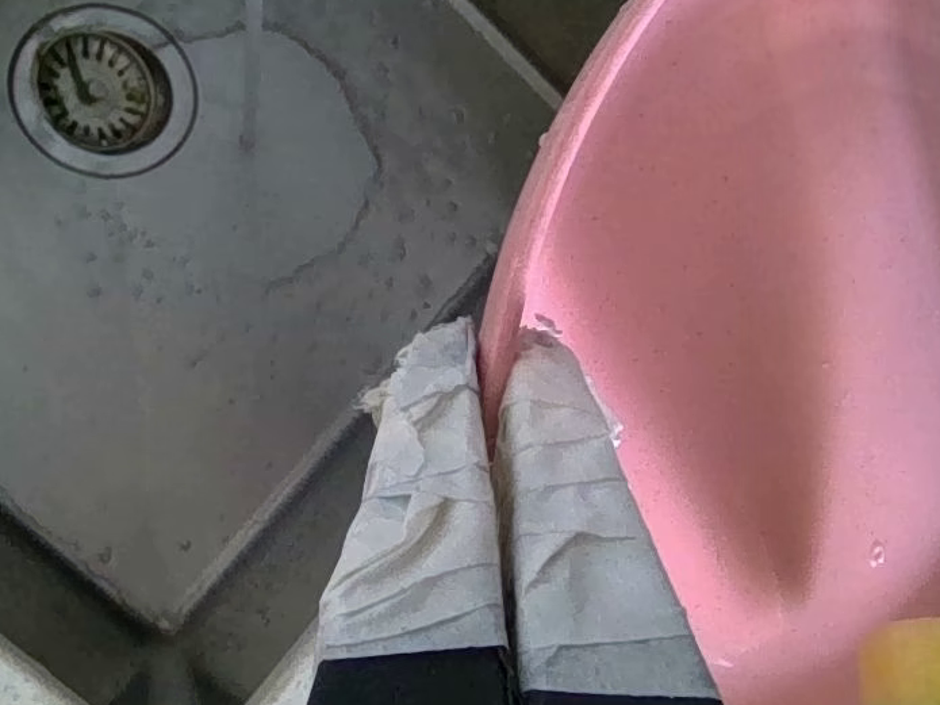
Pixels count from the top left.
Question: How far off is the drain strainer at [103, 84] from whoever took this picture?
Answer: 0.586 meters.

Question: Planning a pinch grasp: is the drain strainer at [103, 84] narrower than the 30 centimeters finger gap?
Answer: Yes.

